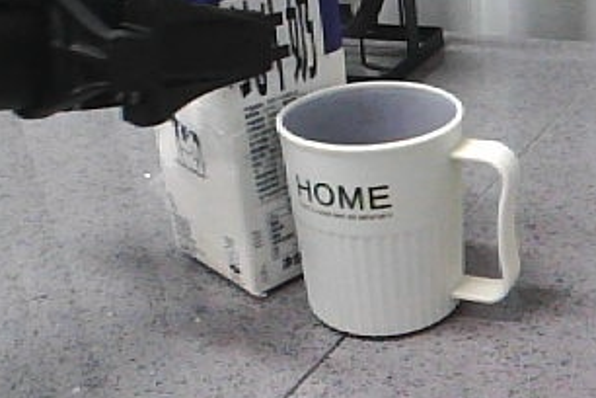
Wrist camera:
Query: Give me the width of the cup at (374, 151), please. Use m.
Result: About 0.099 meters.
Query: Give me the range from the camera to the cup at (374, 151). Use m.
Result: About 0.391 meters.
